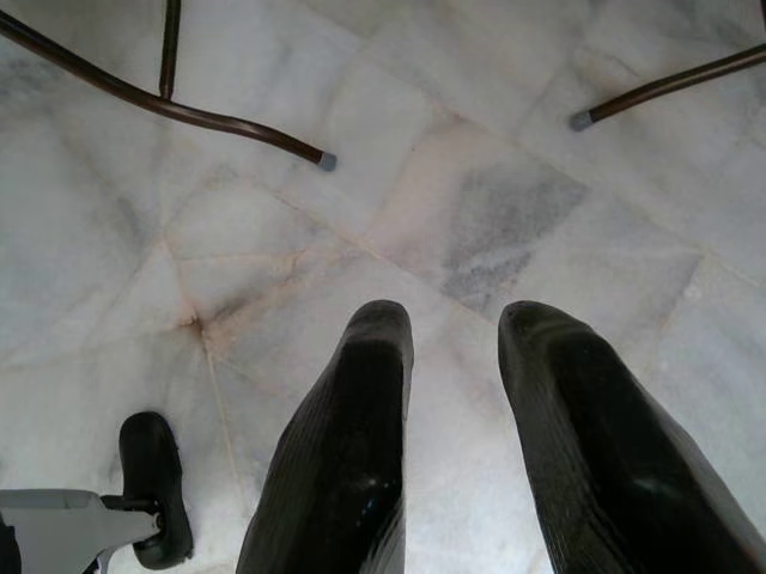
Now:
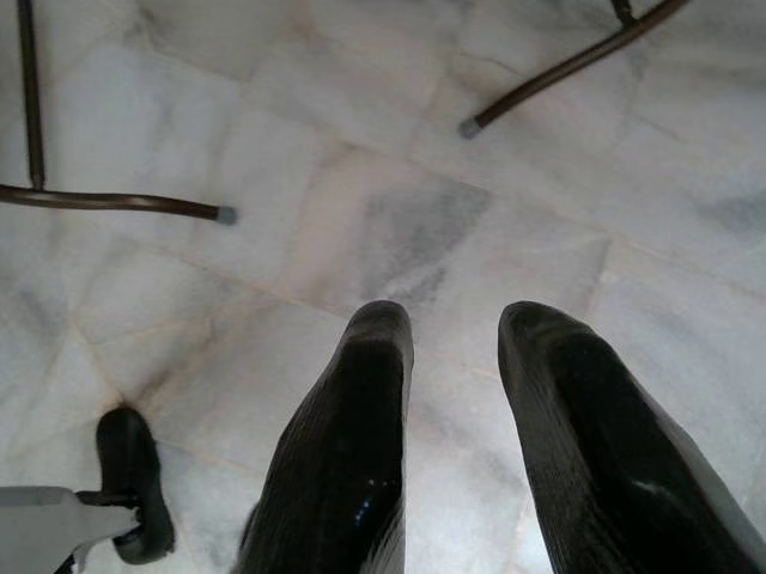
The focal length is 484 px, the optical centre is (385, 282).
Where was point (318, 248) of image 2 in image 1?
[410, 210]
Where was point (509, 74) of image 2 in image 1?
[629, 75]
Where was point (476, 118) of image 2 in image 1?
[590, 112]
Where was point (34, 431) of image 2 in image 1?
[110, 330]
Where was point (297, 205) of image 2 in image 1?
[396, 164]
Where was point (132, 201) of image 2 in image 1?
[245, 127]
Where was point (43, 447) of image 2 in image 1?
[116, 347]
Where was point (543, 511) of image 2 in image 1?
on the gripper
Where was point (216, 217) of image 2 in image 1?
[318, 160]
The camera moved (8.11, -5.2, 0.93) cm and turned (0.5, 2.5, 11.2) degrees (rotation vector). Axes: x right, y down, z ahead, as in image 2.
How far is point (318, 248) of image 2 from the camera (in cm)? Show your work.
In image 1: (410, 210)
Lens distortion: small
Corrected for the turn = (410, 210) rotated by (-0.5, -2.5, -11.2) degrees = (375, 213)
Parallax in x = 375 - 318 = 57 px
Pixels from centre = 375 - 385 = -10 px
Depth = (focal length * move right - pixels from centre * move ahead) / parallax = (484 * 8.11 - (-10) * 0.93) / 57 = (3925.24 - (-9.3)) / 57 = 3934.54 / 57 = 69.0 cm
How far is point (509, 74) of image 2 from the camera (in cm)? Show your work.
In image 1: (629, 75)
Lens distortion: small
Corrected for the turn = (629, 75) rotated by (-0.5, -2.5, -11.2) degrees = (559, 43)
Parallax in x = 559 - 509 = 50 px
Pixels from centre = 559 - 385 = 174 px
Depth = (focal length * move right - pixels from centre * move ahead) / parallax = (484 * 8.11 - 174 * 0.93) / 50 = (3925.24 - 161.82) / 50 = 3763.42 / 50 = 75.3 cm
